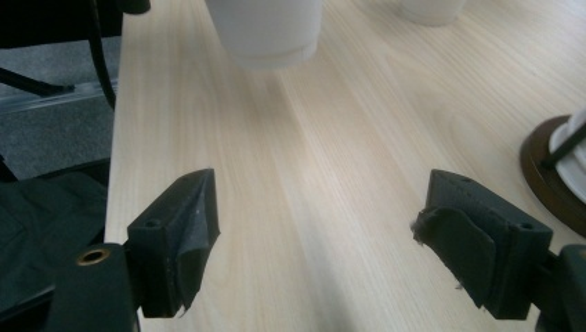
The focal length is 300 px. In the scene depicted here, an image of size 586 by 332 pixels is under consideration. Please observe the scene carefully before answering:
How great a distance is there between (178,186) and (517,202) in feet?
0.667

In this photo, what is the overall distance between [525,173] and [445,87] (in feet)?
0.313

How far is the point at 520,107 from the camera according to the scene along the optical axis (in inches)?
9.55

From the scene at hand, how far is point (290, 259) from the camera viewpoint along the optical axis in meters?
0.166

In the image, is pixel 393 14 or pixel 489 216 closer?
pixel 489 216

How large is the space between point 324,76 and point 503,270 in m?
0.221

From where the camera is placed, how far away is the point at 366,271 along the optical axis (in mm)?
162

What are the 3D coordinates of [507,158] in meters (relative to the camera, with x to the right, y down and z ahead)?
(0.152, -0.005, 0.210)

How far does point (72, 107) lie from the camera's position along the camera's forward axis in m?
1.162

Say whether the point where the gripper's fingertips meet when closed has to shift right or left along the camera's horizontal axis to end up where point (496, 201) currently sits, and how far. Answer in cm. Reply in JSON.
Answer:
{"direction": "right", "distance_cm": 4.3}

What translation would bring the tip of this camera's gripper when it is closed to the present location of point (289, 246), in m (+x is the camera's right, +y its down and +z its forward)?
(-0.010, 0.039, 0.058)

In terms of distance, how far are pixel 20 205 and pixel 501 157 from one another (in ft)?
1.387

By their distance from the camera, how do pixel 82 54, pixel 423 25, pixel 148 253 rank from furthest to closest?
1. pixel 82 54
2. pixel 423 25
3. pixel 148 253

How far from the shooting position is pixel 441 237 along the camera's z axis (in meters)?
0.090

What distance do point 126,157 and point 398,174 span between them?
0.187 metres

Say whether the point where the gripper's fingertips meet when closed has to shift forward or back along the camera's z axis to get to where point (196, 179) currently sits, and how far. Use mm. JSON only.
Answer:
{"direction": "back", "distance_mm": 22}

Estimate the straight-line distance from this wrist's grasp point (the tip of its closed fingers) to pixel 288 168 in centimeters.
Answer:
9.2

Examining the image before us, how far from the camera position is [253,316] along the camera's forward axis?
0.149m

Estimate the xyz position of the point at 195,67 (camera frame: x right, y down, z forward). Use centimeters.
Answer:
(-8.7, -8.9, 26.9)

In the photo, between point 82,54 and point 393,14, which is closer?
point 393,14

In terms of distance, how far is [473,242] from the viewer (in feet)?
0.249

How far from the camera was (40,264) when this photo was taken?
10.04 inches

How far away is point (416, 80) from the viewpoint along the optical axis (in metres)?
0.262

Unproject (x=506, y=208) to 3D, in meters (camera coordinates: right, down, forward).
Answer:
(0.052, 0.010, 0.073)

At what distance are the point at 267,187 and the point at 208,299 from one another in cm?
7.3

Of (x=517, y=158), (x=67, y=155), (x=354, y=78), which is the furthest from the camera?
(x=67, y=155)

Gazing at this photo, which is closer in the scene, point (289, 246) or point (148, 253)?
point (148, 253)
